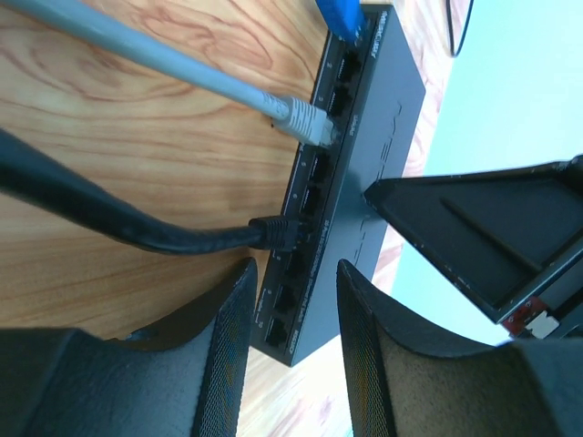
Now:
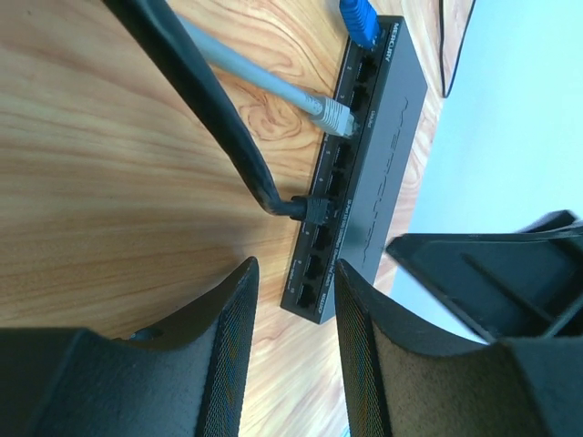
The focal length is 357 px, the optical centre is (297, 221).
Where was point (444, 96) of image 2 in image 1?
[453, 54]
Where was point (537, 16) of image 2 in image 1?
out of view
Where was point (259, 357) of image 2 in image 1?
hidden
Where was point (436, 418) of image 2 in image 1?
on the gripper
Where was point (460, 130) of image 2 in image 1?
[473, 96]
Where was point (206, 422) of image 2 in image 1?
on the gripper
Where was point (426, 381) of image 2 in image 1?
on the gripper
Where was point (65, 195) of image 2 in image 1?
out of view
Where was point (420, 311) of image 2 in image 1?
[427, 305]
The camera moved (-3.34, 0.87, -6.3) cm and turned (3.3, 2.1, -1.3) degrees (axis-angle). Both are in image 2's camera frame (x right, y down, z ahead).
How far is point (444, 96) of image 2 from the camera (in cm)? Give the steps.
Same point in image 1: (453, 54)
Lens distortion: small
With the camera's turn undone = (453, 54) rotated by (-3.3, -2.1, 1.3) degrees = (437, 84)
Disparity in y = 84 - 96 = -12 px
Pixels from centre = 84 - 221 = -137 px
Depth = (focal length × move down - pixels from centre × move ahead) / disparity = (357 × 0.87 - (-137) × (-6.3)) / (-12) = (310.59 - 863.1) / (-12) = -552.51 / (-12) = 46.0 cm
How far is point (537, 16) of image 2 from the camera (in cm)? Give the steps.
Same point in image 1: out of view, so can't triangulate
Estimated depth ≈ 46.7 cm
